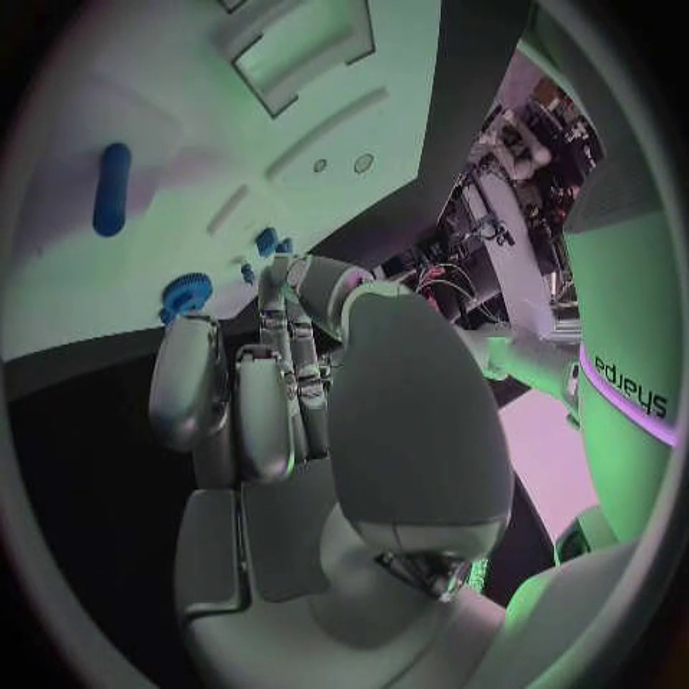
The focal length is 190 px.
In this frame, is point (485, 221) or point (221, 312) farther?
point (485, 221)

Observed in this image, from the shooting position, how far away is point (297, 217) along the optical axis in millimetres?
202

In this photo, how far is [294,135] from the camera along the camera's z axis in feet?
0.36

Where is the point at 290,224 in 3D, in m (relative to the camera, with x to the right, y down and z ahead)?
(-0.059, -0.110, 0.207)

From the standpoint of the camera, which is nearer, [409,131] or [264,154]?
[264,154]

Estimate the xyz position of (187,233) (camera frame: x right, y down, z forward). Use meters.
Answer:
(-0.133, -0.076, 0.126)

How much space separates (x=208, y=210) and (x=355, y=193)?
167 mm

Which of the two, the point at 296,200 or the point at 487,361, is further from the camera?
the point at 487,361

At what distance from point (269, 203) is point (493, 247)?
292.1 cm

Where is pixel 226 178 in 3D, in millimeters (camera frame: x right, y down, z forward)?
(-86, -98, 110)

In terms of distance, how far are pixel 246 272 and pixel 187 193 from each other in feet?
0.38

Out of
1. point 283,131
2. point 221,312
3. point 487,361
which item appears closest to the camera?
point 283,131

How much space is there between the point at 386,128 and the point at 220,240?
0.18 meters

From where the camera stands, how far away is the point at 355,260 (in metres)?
0.46

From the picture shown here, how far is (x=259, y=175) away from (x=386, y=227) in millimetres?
312

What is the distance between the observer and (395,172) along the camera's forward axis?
0.694ft

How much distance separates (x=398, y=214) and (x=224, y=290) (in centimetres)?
33.1

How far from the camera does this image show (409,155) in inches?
7.40

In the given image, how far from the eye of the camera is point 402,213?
1.135 ft

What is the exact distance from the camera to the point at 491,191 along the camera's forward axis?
5.881 ft

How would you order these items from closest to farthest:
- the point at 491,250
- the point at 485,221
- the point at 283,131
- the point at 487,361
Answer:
the point at 283,131 < the point at 487,361 < the point at 485,221 < the point at 491,250

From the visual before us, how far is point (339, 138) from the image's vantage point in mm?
127

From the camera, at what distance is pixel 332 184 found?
0.18 m
